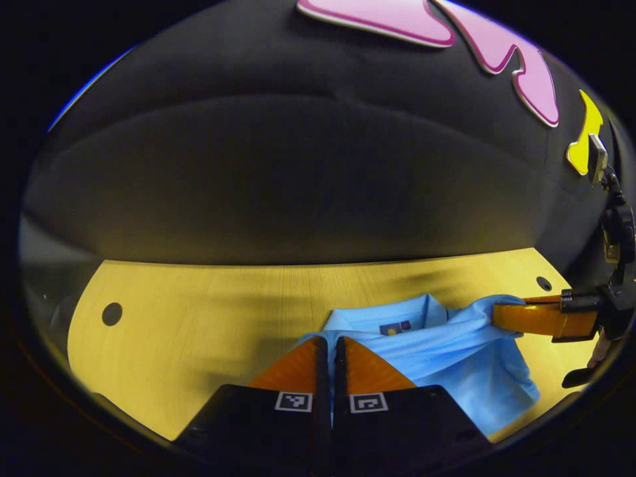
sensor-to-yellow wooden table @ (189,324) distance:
8.9 in
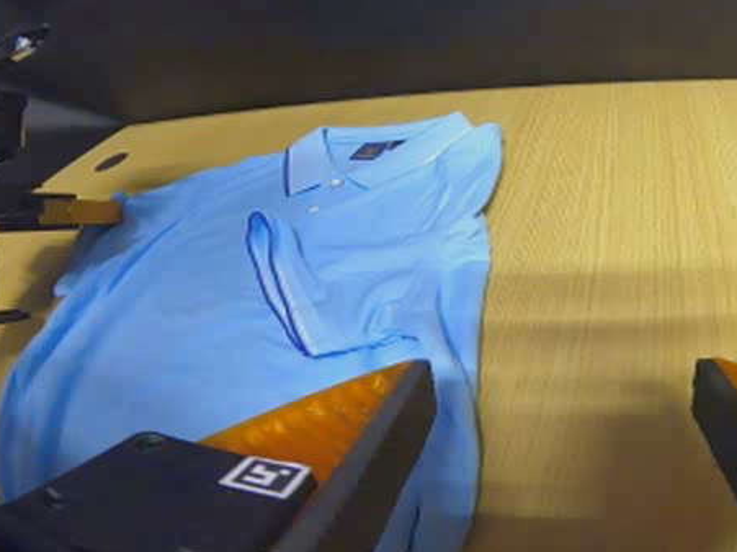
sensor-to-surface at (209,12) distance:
20.1 in
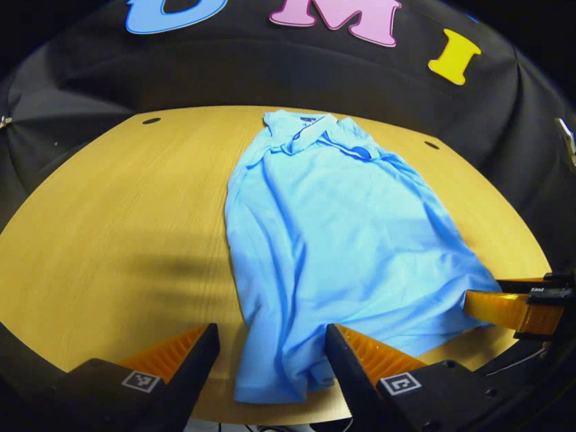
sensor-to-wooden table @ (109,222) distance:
7.5 in
